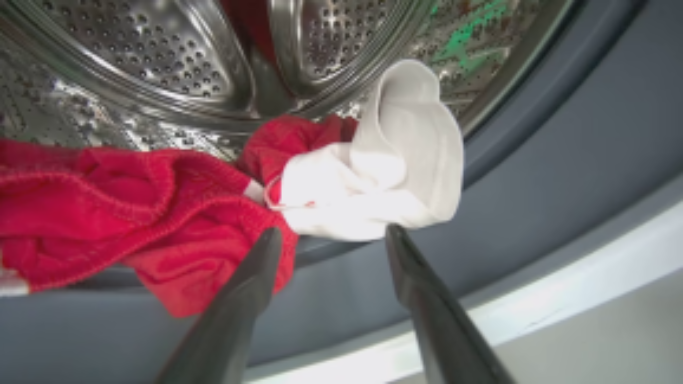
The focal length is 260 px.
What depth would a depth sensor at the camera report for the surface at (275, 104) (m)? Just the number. 0.362
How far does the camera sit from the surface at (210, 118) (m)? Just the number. 0.352
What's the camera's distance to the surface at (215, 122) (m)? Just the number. 0.353
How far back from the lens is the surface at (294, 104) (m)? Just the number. 0.369
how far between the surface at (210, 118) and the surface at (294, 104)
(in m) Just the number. 0.115
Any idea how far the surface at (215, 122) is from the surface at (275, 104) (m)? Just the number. 0.085
